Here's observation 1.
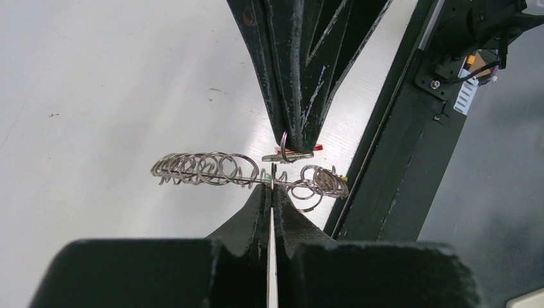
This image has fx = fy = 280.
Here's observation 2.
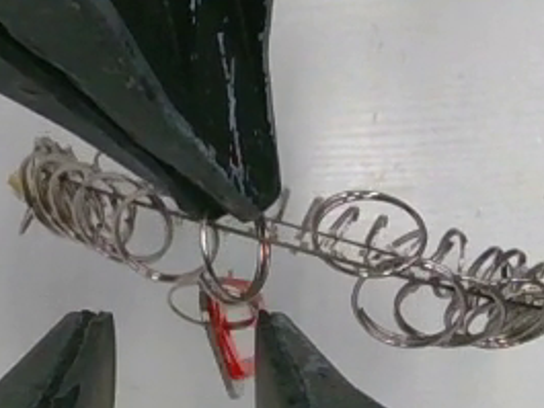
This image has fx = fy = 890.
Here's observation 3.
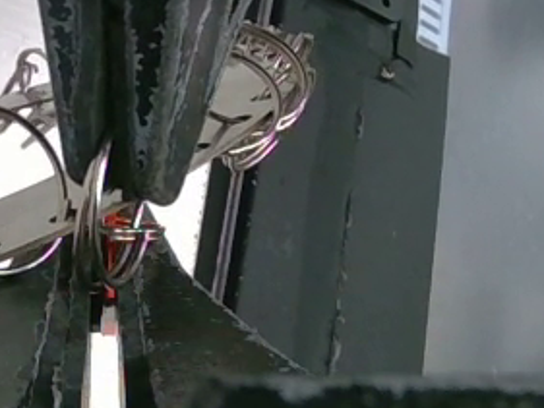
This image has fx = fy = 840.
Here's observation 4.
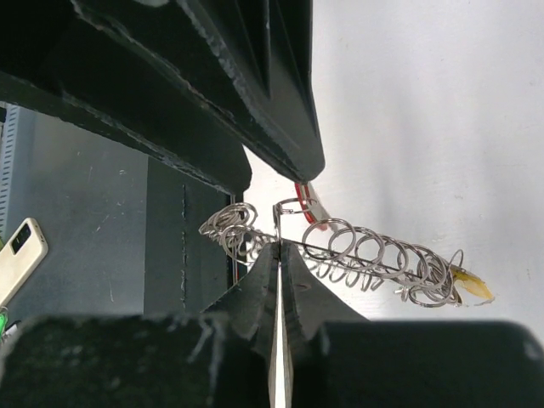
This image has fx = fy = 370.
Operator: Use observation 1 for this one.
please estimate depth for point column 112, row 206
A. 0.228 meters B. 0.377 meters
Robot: B
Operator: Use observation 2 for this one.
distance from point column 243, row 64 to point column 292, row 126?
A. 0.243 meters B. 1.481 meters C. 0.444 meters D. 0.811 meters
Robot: A
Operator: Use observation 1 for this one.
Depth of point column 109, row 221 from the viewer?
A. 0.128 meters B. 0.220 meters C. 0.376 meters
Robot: C
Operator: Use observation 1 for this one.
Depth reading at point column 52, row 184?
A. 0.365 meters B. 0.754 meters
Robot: A
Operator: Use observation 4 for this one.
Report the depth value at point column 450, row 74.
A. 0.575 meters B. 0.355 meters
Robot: B
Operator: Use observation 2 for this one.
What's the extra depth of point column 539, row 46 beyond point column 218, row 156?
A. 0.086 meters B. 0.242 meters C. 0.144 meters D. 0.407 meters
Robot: B
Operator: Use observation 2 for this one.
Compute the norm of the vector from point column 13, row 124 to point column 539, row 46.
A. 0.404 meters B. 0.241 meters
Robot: B
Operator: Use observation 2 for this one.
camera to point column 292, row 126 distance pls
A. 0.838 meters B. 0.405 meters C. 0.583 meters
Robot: B
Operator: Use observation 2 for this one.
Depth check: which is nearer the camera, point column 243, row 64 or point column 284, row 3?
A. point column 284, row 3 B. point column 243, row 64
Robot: B
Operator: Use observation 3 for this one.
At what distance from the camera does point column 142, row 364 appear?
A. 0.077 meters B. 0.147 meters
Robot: A
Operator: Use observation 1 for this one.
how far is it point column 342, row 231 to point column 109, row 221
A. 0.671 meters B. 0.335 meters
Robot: B
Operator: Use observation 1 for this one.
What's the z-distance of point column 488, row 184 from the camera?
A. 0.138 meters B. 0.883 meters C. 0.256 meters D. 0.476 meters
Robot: D
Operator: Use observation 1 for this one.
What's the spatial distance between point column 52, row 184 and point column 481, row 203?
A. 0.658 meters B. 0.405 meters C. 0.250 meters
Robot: A
